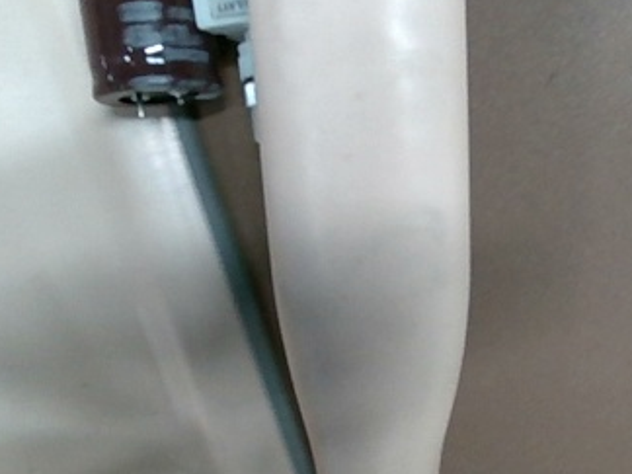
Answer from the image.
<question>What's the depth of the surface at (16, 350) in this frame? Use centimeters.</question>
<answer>About 22.5cm.</answer>
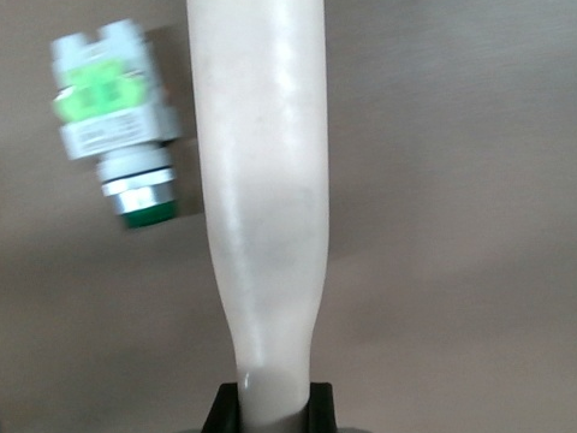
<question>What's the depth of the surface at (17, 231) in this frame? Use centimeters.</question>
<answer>About 22.4cm.</answer>
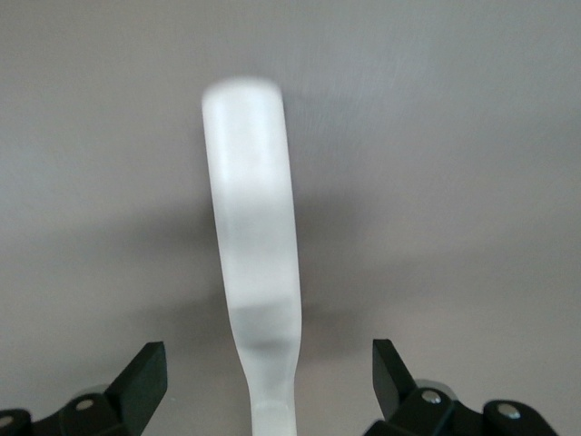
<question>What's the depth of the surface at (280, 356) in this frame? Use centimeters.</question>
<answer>About 18.5cm.</answer>
